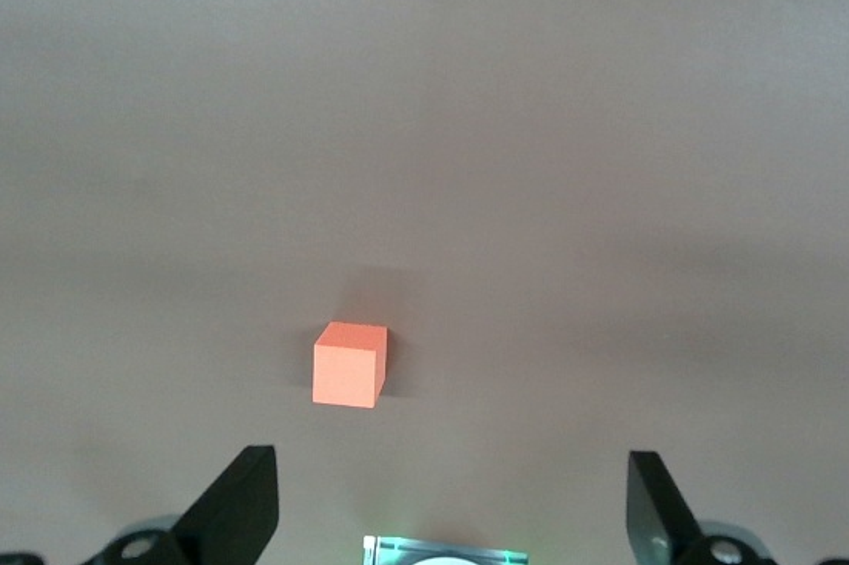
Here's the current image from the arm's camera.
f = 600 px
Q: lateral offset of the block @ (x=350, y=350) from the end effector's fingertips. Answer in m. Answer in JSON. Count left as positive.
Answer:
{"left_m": 0.126}
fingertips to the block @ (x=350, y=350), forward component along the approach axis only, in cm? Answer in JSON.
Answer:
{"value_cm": 40.1}
